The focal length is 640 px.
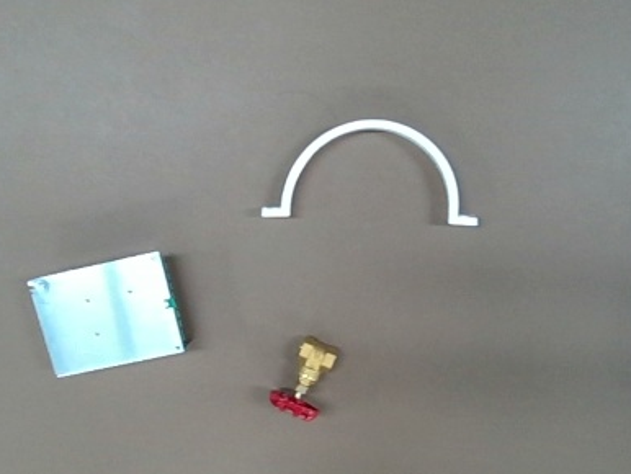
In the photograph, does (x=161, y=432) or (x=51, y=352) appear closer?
(x=51, y=352)

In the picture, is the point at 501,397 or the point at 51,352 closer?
the point at 51,352

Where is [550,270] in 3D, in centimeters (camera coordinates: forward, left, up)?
(61.7, -22.4, -3.3)

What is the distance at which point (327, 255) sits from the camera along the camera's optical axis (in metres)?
0.61

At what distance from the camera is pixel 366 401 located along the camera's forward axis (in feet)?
2.07

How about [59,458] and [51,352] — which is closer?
[51,352]

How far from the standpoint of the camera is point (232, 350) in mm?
625

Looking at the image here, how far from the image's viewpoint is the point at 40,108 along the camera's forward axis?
0.60 meters

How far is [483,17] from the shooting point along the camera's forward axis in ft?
1.95

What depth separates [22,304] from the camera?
2.035 feet

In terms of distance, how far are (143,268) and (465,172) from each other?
12.37 inches

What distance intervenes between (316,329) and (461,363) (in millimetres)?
148

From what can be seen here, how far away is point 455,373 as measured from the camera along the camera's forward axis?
62.7cm

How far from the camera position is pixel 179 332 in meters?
0.59

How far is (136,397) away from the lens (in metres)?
0.63

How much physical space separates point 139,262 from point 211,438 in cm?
20.0

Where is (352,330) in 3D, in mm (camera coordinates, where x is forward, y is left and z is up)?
(623, -36, -93)

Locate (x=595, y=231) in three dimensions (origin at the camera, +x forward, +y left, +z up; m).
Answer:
(0.613, -0.265, 0.004)

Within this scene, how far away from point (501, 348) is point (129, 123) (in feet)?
1.38

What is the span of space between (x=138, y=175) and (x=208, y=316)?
0.15 meters

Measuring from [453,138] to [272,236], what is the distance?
0.19 meters
